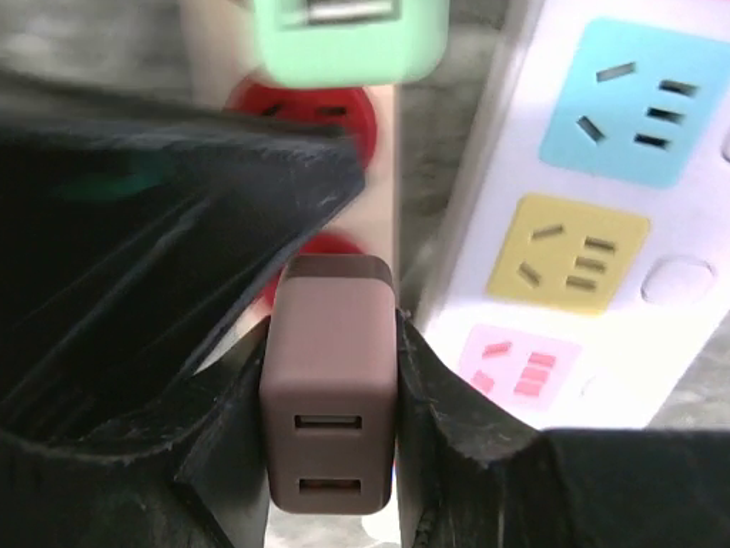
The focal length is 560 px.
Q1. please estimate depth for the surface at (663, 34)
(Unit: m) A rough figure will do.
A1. 0.12 m

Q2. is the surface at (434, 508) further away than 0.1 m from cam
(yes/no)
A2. no

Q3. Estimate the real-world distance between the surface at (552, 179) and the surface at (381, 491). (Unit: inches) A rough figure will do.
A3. 3 in

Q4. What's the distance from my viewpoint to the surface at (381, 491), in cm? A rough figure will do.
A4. 11 cm

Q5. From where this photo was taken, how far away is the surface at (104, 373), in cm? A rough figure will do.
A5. 10 cm

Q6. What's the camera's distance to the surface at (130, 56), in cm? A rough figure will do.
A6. 16 cm

